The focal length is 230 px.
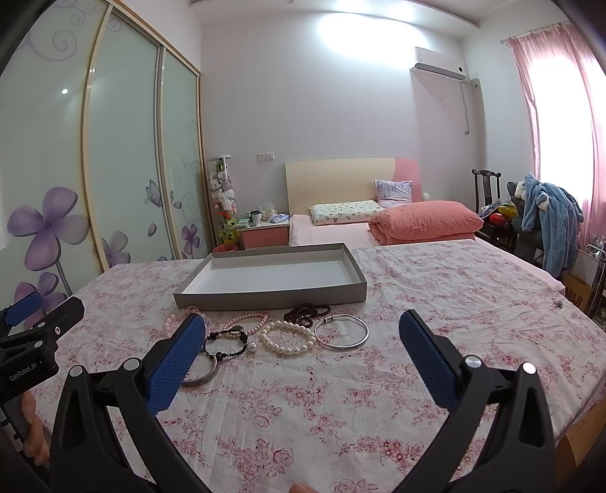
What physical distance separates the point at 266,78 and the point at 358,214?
5.871 feet

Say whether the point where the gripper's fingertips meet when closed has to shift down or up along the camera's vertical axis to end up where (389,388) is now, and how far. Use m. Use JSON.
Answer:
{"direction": "down", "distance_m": 0.112}

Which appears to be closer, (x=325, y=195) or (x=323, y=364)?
(x=323, y=364)

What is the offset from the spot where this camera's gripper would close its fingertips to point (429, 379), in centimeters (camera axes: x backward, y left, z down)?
(6.0, -4.7, 1.4)

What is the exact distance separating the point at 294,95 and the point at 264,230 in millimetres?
1498

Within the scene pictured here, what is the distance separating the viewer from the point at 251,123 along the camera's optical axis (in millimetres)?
2220

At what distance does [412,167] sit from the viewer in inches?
92.16

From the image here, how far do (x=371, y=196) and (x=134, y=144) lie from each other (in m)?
2.258

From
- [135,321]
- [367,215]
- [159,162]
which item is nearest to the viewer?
[135,321]

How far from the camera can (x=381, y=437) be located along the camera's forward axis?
0.144m

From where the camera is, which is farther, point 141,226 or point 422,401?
point 141,226

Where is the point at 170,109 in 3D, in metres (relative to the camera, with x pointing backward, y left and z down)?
(-1.512, 1.134, -1.165)

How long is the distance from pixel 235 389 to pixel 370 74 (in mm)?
2941

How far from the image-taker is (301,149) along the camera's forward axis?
7.649 ft

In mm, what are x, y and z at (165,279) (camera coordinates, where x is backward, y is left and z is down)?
(-505, 340, 82)

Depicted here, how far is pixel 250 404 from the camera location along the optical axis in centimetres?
19.4

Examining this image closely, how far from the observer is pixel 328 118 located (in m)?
2.233

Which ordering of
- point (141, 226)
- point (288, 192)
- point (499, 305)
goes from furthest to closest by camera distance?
1. point (288, 192)
2. point (141, 226)
3. point (499, 305)

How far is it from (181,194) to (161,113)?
29.39 inches

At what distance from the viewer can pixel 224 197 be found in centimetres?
224.6

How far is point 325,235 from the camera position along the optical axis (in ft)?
5.795

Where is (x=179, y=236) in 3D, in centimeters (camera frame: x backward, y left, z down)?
(-176.8, 103.1, -7.7)

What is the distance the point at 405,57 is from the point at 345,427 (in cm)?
330.3

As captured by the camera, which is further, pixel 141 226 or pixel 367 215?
pixel 367 215

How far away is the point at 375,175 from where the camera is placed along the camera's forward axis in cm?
236.1

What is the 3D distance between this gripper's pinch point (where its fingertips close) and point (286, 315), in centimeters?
22.8

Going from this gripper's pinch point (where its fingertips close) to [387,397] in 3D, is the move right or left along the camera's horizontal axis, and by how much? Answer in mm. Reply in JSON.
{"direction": "right", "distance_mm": 84}
